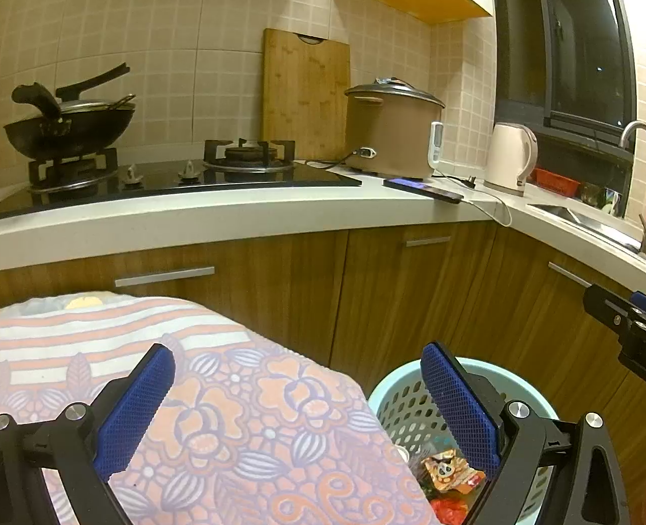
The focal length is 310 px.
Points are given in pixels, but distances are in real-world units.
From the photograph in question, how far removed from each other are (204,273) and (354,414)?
0.913 ft

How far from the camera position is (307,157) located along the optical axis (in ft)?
3.15

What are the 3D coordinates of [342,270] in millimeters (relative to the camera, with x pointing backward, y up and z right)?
(-548, -14, 35)

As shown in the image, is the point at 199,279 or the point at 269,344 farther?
the point at 199,279

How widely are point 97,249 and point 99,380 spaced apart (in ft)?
0.59

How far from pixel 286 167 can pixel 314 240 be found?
0.837 ft

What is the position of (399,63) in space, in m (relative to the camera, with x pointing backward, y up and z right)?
(-1.054, 0.812, 0.329)

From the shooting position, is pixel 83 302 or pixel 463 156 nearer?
pixel 83 302

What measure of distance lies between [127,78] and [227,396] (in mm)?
907

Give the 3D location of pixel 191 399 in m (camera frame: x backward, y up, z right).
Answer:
(-0.224, -0.115, -0.108)

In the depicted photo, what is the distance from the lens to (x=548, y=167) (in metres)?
1.01

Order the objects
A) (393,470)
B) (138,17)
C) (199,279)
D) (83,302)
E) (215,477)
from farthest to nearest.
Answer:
(138,17)
(199,279)
(83,302)
(393,470)
(215,477)

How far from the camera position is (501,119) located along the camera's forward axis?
46.15 inches

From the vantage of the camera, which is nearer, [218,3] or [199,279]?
[199,279]

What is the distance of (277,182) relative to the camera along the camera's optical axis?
1.637 ft

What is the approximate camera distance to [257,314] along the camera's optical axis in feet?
1.63

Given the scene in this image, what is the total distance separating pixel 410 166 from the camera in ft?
2.38

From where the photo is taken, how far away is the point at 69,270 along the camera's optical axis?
1.018 feet

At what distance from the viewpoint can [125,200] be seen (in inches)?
14.64

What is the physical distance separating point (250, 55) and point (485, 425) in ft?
3.42

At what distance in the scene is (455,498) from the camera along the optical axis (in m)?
0.32

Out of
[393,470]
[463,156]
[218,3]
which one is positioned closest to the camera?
[393,470]

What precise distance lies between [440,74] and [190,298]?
51.06 inches
